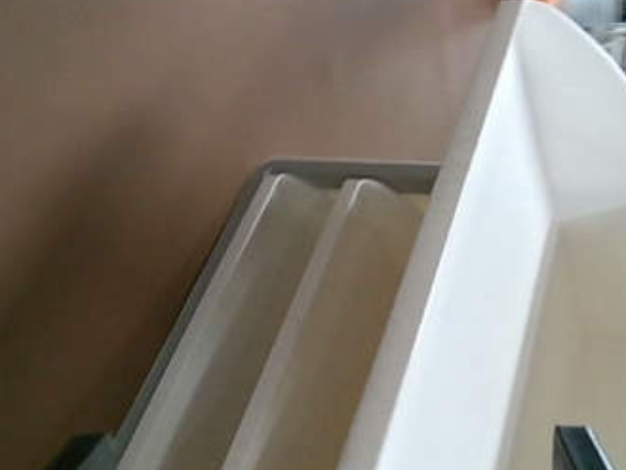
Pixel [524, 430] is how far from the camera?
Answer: Maybe 38.2 centimetres.
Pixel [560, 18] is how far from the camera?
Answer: Maybe 35.1 centimetres.
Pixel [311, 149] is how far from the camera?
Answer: Maybe 60.1 centimetres.
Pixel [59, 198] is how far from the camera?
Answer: Maybe 38.5 centimetres.
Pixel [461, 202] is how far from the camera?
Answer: Maybe 28.9 centimetres.
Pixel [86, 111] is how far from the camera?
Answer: Maybe 39.3 centimetres.
